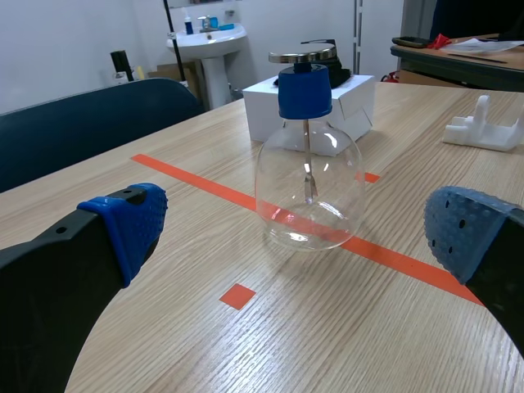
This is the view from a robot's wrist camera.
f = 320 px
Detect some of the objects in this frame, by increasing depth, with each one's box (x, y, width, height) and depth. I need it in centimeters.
clear glass flask: [255, 45, 109, 206], 22.2 cm
white plastic part: [443, 95, 81, 56], 40.1 cm
white cardboard box: [243, 75, 132, 67], 41.6 cm
dark blue chair: [0, 79, 204, 113], 49.3 cm
white paper sheet: [440, 38, 84, 15], 92.2 cm
red cloth: [427, 34, 24, 15], 93.8 cm
white pedestal sink: [176, 24, 70, 85], 210.5 cm
blue soap bottle: [183, 8, 10, 27], 223.8 cm
brown cardboard box: [148, 62, 54, 39], 236.1 cm

